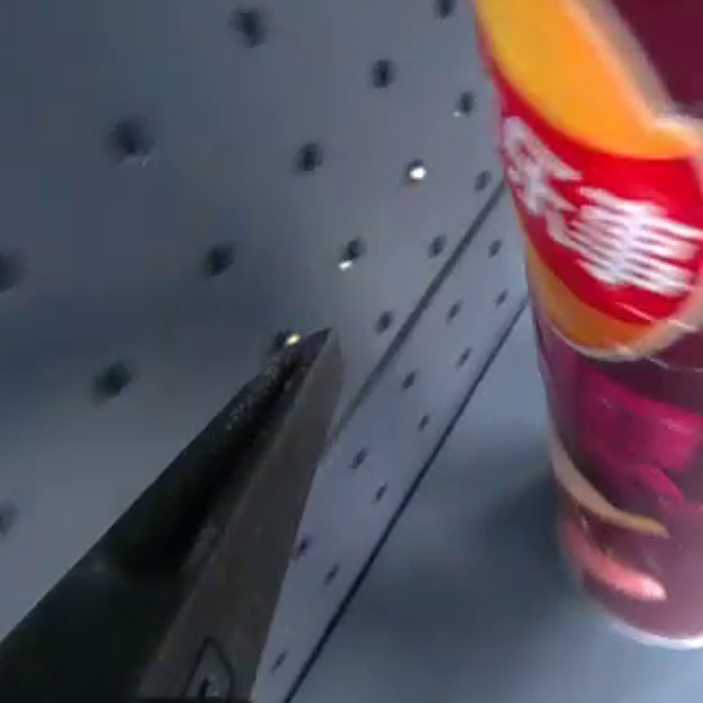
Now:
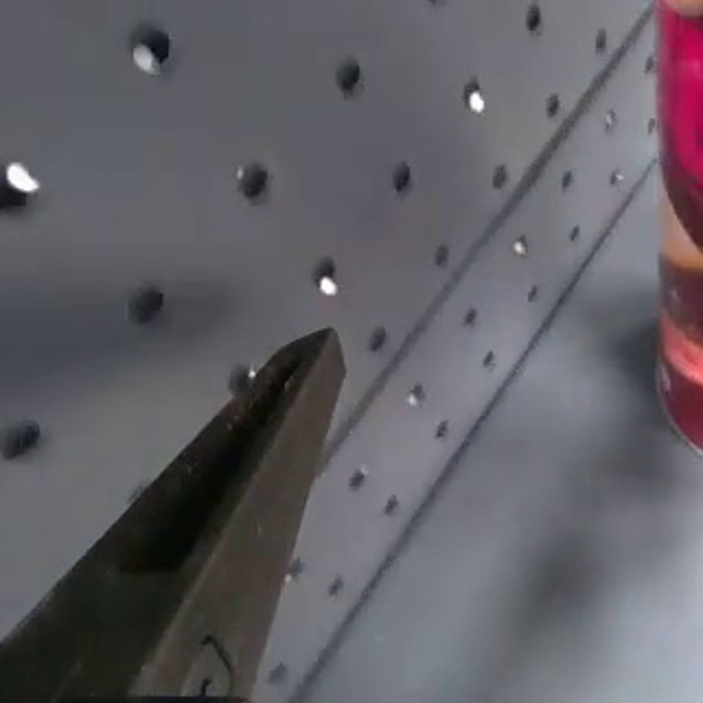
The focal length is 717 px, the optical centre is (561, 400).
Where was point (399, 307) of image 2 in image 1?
hidden
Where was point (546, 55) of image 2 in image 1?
[428, 201]
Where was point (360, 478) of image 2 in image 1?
hidden
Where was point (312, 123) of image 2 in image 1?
[180, 308]
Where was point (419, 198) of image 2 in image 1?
hidden
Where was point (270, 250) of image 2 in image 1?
[135, 440]
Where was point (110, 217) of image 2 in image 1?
out of view
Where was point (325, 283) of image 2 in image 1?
hidden
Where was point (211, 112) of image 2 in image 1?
[64, 318]
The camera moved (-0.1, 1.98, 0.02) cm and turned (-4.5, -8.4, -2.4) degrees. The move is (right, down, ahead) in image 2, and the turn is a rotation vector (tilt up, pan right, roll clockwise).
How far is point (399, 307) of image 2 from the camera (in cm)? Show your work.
Same point in image 1: hidden, so can't triangulate
Estimated depth ≈ 15.5 cm
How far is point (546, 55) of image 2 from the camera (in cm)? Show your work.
Same point in image 1: (428, 201)
Lens distortion: small
Corrected for the turn = (428, 201) rotated by (4.5, 8.4, 2.4) degrees = (542, 139)
Parallax in y = 139 - 55 = 84 px
Pixels from centre = 139 - 400 = -261 px
Depth = (focal length × move down - pixels from centre × move ahead) / parallax = (717 × 1.98 - (-261) × 0.02) / 84 = (1419.66 - (-5.22)) / 84 = 1424.88 / 84 = 17.0 cm
